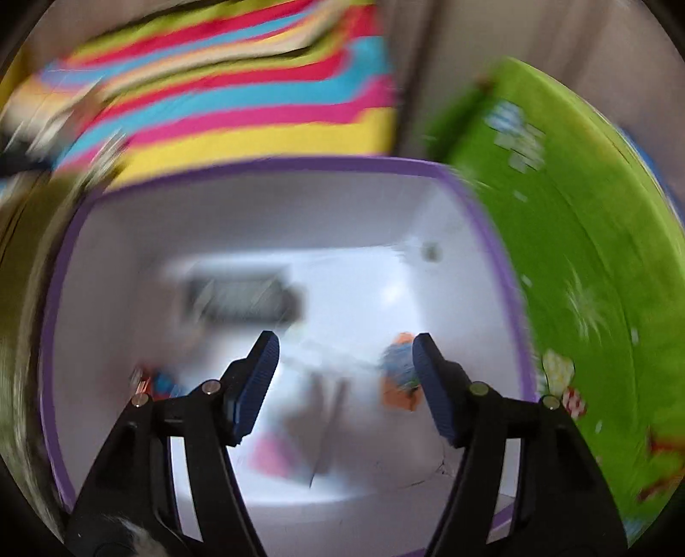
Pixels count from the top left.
Pixel (370, 375) has a depth from the camera of eight inches.
The estimated depth of pixel (320, 119) from the camera is seven inches.
From the look of it, pixel (361, 59) is nine inches from the camera.
